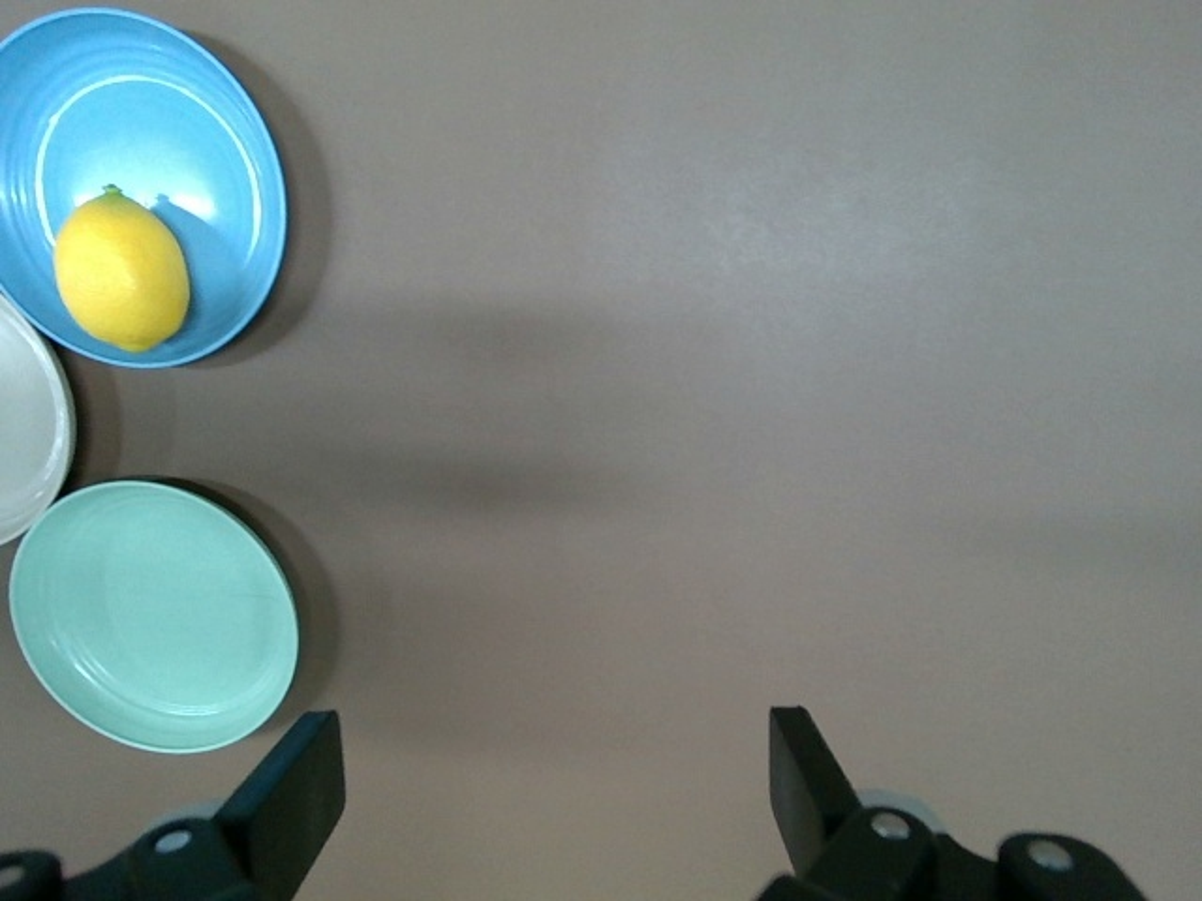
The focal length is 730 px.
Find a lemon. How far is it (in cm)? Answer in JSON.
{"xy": [119, 261], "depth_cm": 39.2}
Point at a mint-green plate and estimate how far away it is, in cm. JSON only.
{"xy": [153, 605], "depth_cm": 50.2}
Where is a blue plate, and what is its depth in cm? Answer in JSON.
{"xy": [115, 98], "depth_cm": 42.4}
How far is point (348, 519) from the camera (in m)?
0.48
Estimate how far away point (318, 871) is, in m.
0.55
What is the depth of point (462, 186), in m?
0.43
